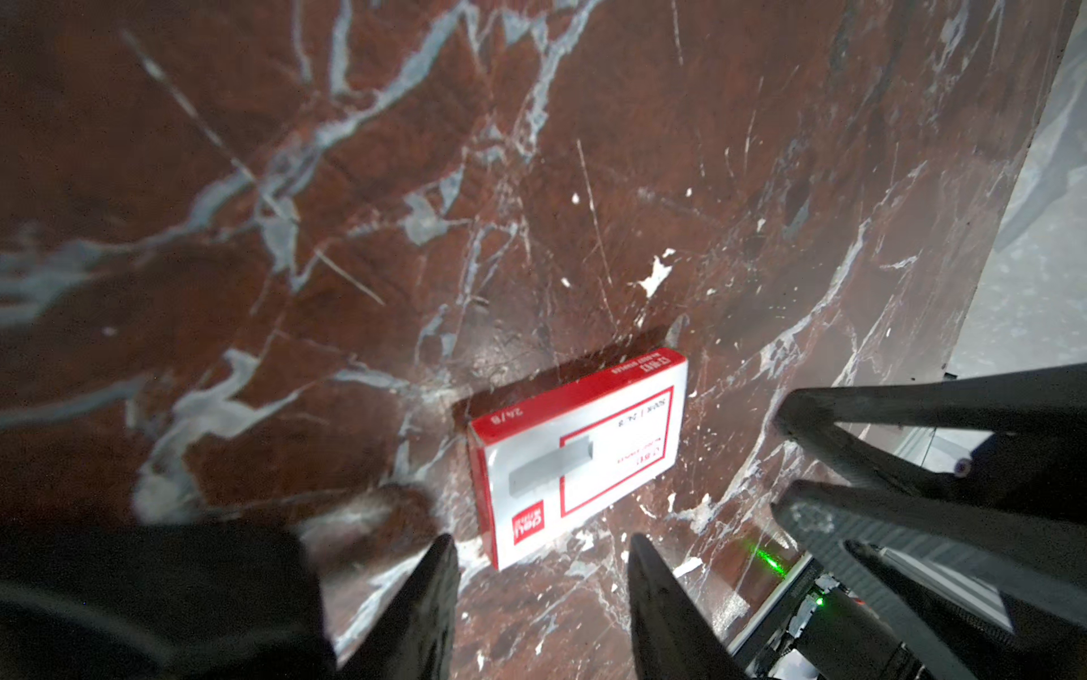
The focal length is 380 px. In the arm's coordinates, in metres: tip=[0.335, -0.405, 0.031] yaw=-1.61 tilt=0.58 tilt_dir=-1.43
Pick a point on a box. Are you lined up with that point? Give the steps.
Box: pixel (564, 451)
Going straight down, the gripper lands at: (520, 535)
Offset right in the image ≈ 0.012 m
Offset up in the image ≈ 0.020 m
Image right, in the arm's axes = (cos(yaw), sin(yaw)) = (cos(-1.61), sin(-1.61)) = (-0.039, -0.999)
Image up, in the arm's axes = (-sin(yaw), cos(yaw)) = (0.999, -0.039)
Move = offset right × image right + offset up × image up = 0.012 × (-0.039, -0.999) + 0.020 × (0.999, -0.039) = (0.020, -0.013) m
Target = tip + move = (0.335, -0.405) + (0.020, -0.013) = (0.355, -0.418) m
Distance to move = √(0.020² + (-0.013)²) = 0.024 m
Lined up (within 0.02 m)? 0.024 ≥ 0.02, so no
